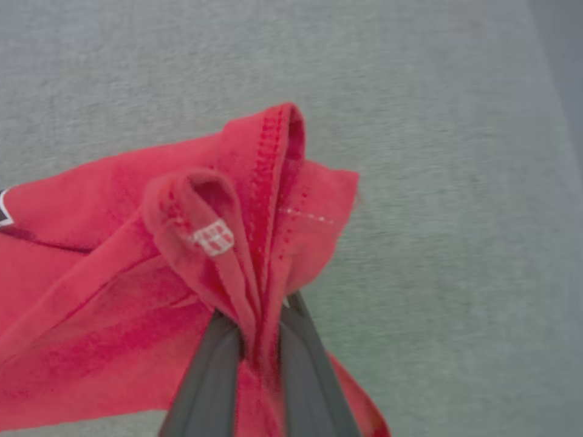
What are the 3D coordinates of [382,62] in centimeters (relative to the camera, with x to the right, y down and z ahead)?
(4.8, -8.3, 16.4)

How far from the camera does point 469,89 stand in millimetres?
167

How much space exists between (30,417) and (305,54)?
0.726ft

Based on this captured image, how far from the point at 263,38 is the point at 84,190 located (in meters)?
0.121

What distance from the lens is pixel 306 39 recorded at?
162mm

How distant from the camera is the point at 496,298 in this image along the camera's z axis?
14.7 centimetres

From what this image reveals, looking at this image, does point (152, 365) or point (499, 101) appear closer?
point (152, 365)

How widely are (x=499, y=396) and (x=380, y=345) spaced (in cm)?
5.8

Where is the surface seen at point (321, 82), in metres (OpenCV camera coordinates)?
(0.016, -0.072, 0.158)

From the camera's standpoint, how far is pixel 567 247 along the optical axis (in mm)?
155

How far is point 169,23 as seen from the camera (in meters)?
0.157

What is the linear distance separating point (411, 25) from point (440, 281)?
13.8 centimetres

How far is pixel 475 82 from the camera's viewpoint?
168mm

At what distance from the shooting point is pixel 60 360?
115 millimetres

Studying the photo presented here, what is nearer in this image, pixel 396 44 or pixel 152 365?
pixel 152 365

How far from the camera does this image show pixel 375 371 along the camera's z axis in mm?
137

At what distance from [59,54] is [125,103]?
54 millimetres

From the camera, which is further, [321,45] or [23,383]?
[321,45]

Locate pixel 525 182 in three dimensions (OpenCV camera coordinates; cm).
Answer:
(11.5, -1.8, 15.9)

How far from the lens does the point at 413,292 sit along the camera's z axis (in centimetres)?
14.4

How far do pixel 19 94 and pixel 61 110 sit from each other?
29 mm
